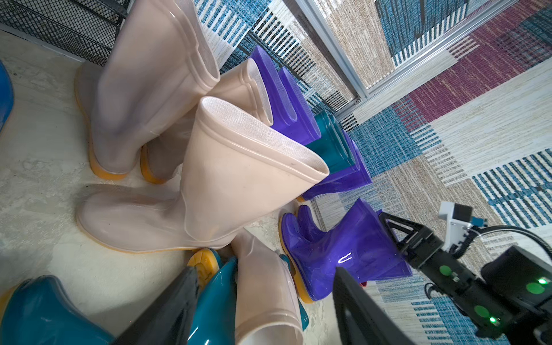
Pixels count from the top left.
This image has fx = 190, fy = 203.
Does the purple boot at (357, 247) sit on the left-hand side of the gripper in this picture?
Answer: No
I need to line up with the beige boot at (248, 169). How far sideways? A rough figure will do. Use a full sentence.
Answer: The side offset from the fingertips to the beige boot at (248, 169) works out to 20 mm to the left.
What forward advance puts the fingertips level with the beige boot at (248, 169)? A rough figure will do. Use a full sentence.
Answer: The beige boot at (248, 169) lies ahead of the gripper tips, along the gripper axis, by 117 mm.
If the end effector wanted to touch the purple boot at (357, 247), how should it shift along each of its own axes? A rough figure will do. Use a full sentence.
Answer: In gripper coordinates, the offset from the fingertips to the purple boot at (357, 247) is 211 mm to the right, 268 mm down and 258 mm forward.
